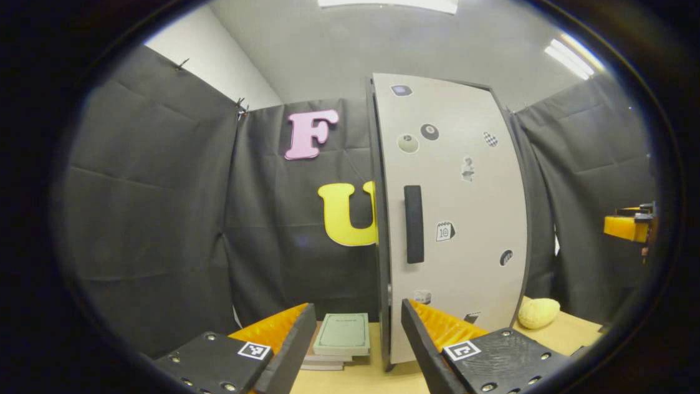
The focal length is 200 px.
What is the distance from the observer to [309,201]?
3.082 feet

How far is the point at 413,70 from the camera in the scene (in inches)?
75.02

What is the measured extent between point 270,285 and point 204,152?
83.2 cm

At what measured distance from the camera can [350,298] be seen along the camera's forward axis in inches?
32.47

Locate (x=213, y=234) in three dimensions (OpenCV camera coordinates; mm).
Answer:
(-658, 193, 781)

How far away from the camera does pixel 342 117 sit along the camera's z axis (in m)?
1.072

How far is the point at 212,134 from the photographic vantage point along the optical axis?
2.795 ft

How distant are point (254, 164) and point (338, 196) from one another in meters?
0.509

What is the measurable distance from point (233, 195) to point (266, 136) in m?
0.420

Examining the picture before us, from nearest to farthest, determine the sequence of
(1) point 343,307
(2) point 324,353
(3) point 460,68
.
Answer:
(2) point 324,353
(1) point 343,307
(3) point 460,68

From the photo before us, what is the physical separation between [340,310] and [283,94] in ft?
9.863

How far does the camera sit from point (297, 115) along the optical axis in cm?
107.0

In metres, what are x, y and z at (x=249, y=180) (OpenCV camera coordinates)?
(-0.533, -0.103, 0.955)

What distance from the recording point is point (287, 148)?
40.29 inches

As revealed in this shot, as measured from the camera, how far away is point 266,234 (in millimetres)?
894

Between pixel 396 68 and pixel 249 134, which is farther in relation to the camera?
pixel 396 68

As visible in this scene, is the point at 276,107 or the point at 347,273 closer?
the point at 347,273

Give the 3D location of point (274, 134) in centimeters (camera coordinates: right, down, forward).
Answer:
(-43.4, -40.6, 104.1)

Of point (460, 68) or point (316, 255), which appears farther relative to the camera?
point (460, 68)

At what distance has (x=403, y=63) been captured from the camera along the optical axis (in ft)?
5.966

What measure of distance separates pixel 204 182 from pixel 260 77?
208.3cm

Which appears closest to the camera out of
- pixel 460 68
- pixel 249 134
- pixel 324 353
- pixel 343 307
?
pixel 324 353

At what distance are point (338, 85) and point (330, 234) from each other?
239.8 centimetres
